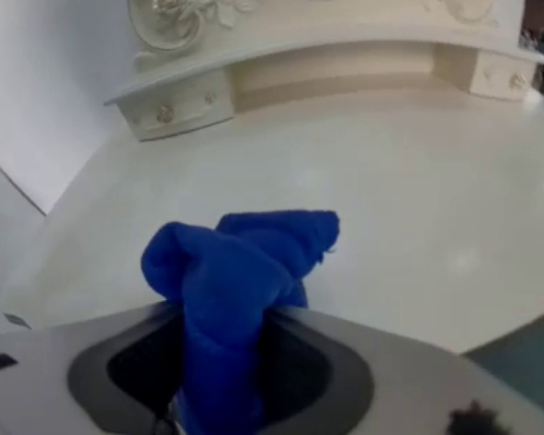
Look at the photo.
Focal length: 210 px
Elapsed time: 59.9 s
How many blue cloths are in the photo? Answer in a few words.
One blue cloth
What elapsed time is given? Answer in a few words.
59.9 s
Which is nearest the camera out of the cloth seen at [237, 286] and the spot at [147, 166]?
the cloth seen at [237, 286]
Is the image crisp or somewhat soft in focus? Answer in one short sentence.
The image is somewhat soft and slightly blurry.
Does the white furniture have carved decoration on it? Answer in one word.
Yes
Tell me which of the spot at [356, 330] and the spot at [51, 90] is more distant from the lens.
the spot at [51, 90]
